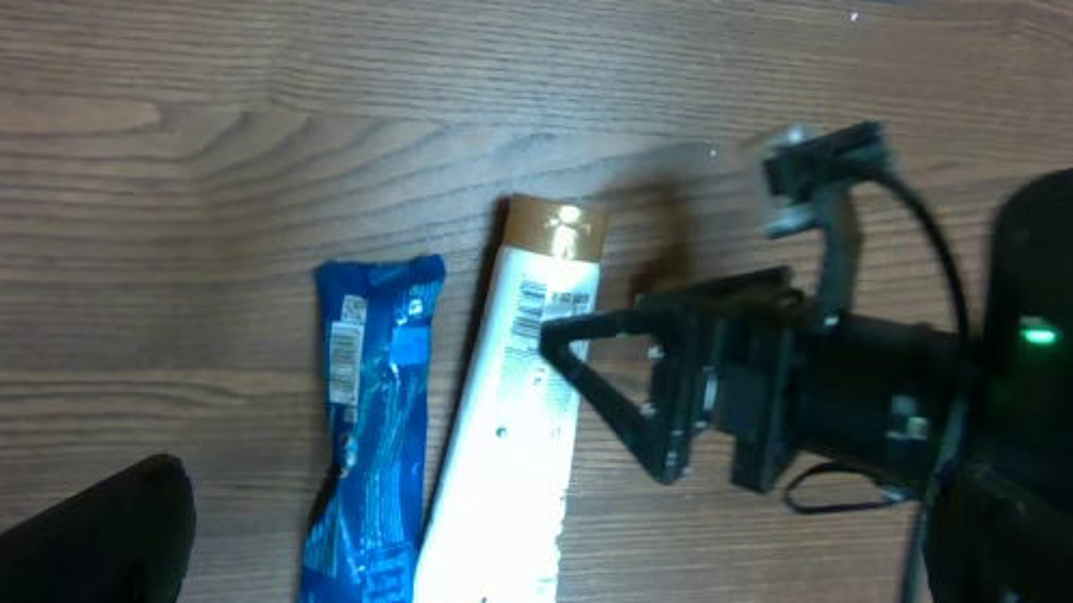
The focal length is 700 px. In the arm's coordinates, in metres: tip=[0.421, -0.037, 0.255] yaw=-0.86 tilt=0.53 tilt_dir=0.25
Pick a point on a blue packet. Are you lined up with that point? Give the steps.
Blue packet: pixel (378, 298)
Where the gripper would land: (421, 328)
Error right in the image ≈ -0.019 m
Error up in the image ≈ 0.014 m
Image right, in the arm's axes = (cos(yaw), sin(yaw)) = (cos(-0.86), sin(-0.86)) = (0.652, -0.758)
Image up, in the arm's axes = (-sin(yaw), cos(yaw)) = (0.758, 0.652)
Move = error right * image right + error up * image up = -0.019 * (0.652, -0.758) + 0.014 * (0.758, 0.652) = (-0.002, 0.024) m
Target = tip + move = (0.421, -0.037) + (-0.002, 0.024) = (0.419, -0.013) m
Length of the move = sqrt((-0.002)^2 + 0.024^2) = 0.024 m
Lined up (within 0.02 m)? 0.024 >= 0.02, so no
